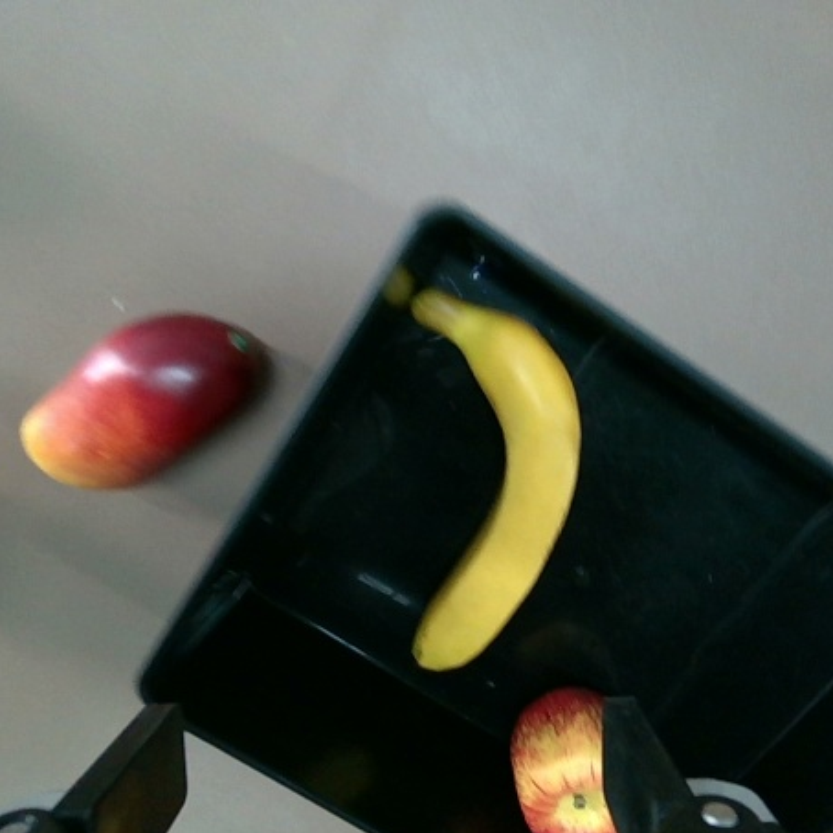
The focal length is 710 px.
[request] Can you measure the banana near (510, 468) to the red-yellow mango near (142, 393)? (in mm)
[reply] It comes to 166 mm.
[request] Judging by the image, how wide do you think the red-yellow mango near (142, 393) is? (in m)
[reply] 0.062 m or so.
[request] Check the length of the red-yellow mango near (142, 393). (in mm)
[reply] Around 115 mm, longest side.
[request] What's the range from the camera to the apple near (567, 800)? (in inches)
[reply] That's 13.5 in.
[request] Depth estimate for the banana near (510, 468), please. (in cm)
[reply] 32.4 cm or so.
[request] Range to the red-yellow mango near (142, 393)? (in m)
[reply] Estimated at 0.309 m.
